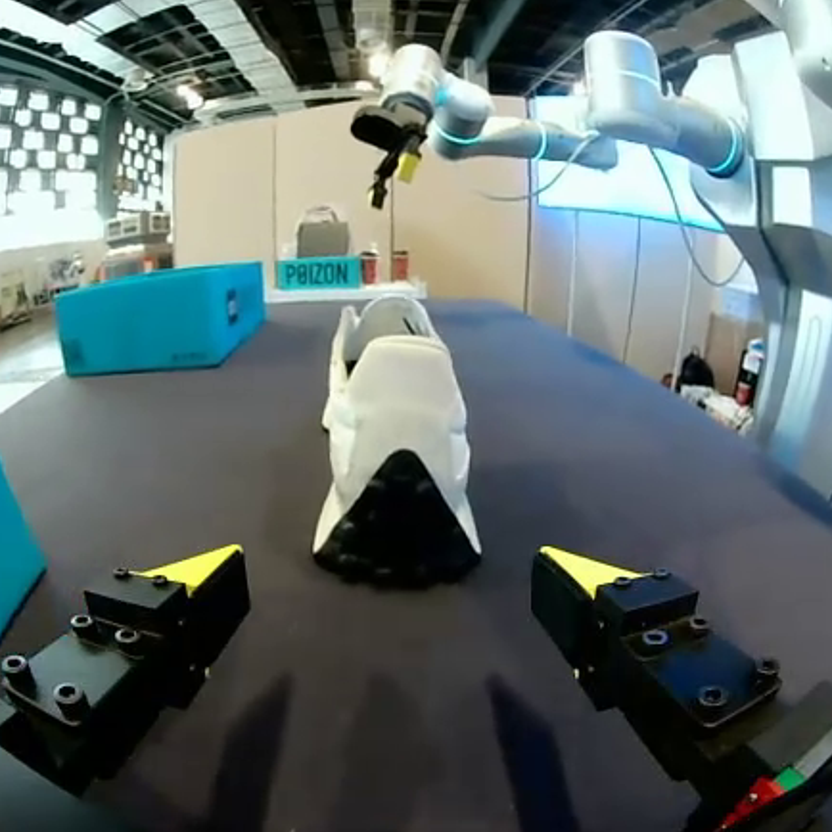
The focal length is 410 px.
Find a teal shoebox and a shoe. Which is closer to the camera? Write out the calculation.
Teal shoebox: pixel (163, 319), depth ~ 51.0 cm
Shoe: pixel (393, 526), depth ~ 18.0 cm
Compare the depths: 18.0 < 51.0
Closer: shoe
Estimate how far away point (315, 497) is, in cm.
26.9
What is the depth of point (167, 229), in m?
3.802
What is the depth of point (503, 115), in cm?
189.9
